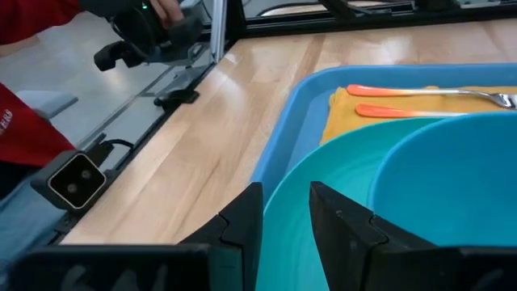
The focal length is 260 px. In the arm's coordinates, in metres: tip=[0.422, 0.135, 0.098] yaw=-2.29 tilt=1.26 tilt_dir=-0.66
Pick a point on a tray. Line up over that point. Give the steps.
Tray: pixel (295, 137)
Where the gripper would land: below the picture
Offset right in the picture ≈ 0.009 m
Offset up in the picture ≈ 0.150 m
Picture right, in the arm's axes = (cos(yaw), sin(yaw)) = (cos(-2.29), sin(-2.29)) = (-0.659, -0.752)
Picture up, in the arm's axes = (-sin(yaw), cos(yaw)) = (0.752, -0.659)
Move = offset right × picture right + offset up × picture up = 0.009 × (-0.659, -0.752) + 0.150 × (0.752, -0.659) = (0.107, -0.106) m
New position = tip + move = (0.422, 0.135) + (0.107, -0.106) = (0.529, 0.029) m
Length of the move = √(0.107² + (-0.106)²) = 0.151 m
Lined up to begin with (within 0.02 m)? 0.151 ≥ 0.02, so no
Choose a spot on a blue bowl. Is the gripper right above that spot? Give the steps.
Blue bowl: pixel (444, 193)
Where the gripper would land: below the picture
Offset right in the picture ≈ 0.086 m
Offset up in the picture ≈ 0.025 m
Picture right, in the arm's axes = (cos(yaw), sin(yaw)) = (cos(-2.29), sin(-2.29)) = (-0.659, -0.752)
Picture up, in the arm's axes = (-sin(yaw), cos(yaw)) = (0.752, -0.659)
Move = offset right × picture right + offset up × picture up = 0.086 × (-0.659, -0.752) + 0.025 × (0.752, -0.659) = (-0.038, -0.081) m
New position = tip + move = (0.422, 0.135) + (-0.038, -0.081) = (0.384, 0.054) m
Length of the move = √((-0.038)² + (-0.081)²) = 0.089 m
Lined up (within 0.02 m)? 0.089 ≥ 0.02, so no
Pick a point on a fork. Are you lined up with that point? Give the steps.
Fork: pixel (505, 100)
Where the gripper would land: below the picture
Offset right in the picture ≈ 0.213 m
Offset up in the picture ≈ 0.149 m
Picture right, in the arm's axes = (cos(yaw), sin(yaw)) = (cos(-2.29), sin(-2.29)) = (-0.659, -0.752)
Picture up, in the arm's axes = (-sin(yaw), cos(yaw)) = (0.752, -0.659)
Move = offset right × picture right + offset up × picture up = 0.213 × (-0.659, -0.752) + 0.149 × (0.752, -0.659) = (-0.028, -0.258) m
New position = tip + move = (0.422, 0.135) + (-0.028, -0.258) = (0.394, -0.123) m
Length of the move = √((-0.028)² + (-0.258)²) = 0.260 m
Lined up (within 0.02 m)? 0.260 ≥ 0.02, so no
